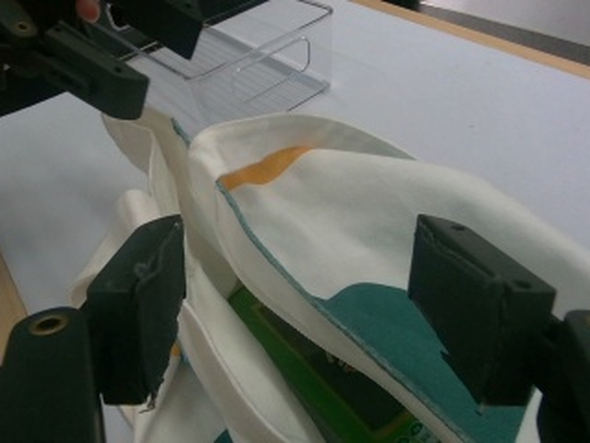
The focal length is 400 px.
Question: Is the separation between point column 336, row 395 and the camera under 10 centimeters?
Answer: no

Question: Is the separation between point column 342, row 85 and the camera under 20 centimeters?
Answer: no

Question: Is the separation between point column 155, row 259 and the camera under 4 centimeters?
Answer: no

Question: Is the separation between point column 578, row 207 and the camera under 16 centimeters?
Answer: no

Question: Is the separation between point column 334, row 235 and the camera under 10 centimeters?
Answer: no

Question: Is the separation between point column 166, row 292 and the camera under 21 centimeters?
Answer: yes

